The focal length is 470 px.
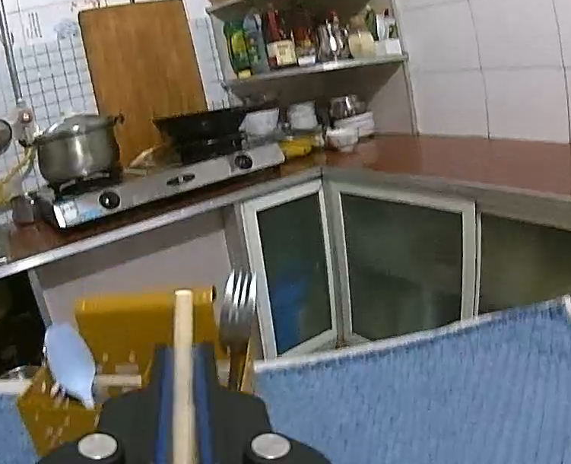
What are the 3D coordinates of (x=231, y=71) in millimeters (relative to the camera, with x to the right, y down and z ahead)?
(-205, -665, 1854)

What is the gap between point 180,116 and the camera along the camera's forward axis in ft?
4.591

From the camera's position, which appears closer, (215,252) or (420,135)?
(215,252)

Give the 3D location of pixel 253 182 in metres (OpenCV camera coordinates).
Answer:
(-0.091, -0.142, 1.354)

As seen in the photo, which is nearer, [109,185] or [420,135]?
[109,185]

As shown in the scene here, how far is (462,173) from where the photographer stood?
3.762 ft

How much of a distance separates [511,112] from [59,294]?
1.521 metres

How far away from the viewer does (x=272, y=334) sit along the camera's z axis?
1.469 meters

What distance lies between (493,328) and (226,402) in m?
0.486

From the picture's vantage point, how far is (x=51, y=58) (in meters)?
1.420

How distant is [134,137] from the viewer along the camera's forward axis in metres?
1.633

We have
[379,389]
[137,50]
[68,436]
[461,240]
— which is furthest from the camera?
[137,50]

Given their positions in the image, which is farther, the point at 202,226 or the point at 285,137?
the point at 285,137

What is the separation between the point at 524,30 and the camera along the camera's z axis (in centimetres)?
129.3

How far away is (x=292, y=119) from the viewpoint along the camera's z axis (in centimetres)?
188.3

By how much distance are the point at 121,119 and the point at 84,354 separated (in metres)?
1.126

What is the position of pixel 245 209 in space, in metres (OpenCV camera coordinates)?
(-0.113, -0.063, 1.321)

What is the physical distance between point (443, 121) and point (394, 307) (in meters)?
0.749

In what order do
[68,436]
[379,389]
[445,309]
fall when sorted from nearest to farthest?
[68,436] → [379,389] → [445,309]

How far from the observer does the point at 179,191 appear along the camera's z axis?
4.124 feet

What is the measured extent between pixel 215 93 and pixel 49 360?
1678 mm

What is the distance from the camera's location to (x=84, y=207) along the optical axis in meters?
1.106

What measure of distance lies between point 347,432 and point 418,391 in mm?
85
